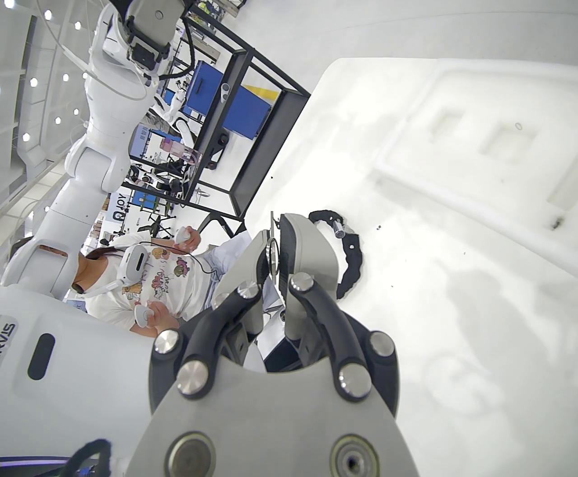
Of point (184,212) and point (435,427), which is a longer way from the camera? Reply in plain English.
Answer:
Of the two, point (184,212) and point (435,427), the farther is point (184,212).
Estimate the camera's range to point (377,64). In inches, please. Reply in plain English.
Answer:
Point (377,64) sits 18.8 inches from the camera.
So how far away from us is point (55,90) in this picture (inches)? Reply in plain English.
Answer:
Point (55,90) appears at a camera distance of 136.3 inches.
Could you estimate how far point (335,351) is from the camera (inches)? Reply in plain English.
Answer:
In camera coordinates, point (335,351) has a depth of 2.5 inches.
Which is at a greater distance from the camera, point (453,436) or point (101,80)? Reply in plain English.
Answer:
Between point (453,436) and point (101,80), the more distant from the lens is point (101,80).
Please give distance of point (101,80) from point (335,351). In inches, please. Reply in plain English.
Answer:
The distance separating point (101,80) and point (335,351) is roughly 20.1 inches.
